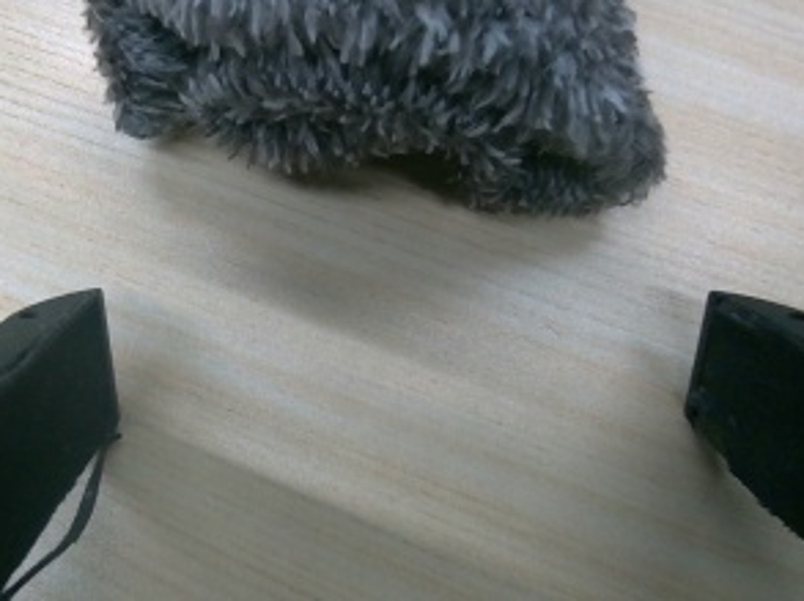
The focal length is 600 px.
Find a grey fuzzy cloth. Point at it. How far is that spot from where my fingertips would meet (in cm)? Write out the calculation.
Where the fingertips would meet: at (394, 306), depth ≈ 11.2 cm
Grey fuzzy cloth: at (371, 50), depth ≈ 6.8 cm
Ahead = object depth - fingertip depth = 6.8 - 11.2 = -4.4 cm
Right of the fingertips ≈ -0.6 cm
Down from the fingertips ≈ -3.2 cm
Distance = √(ahead² + right² + down²) = √((-4.4)² + (-0.6)² + (-3.2)²) = 5.5 cm
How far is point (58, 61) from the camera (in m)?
0.12
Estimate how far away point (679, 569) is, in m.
0.09
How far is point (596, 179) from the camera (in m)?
0.08
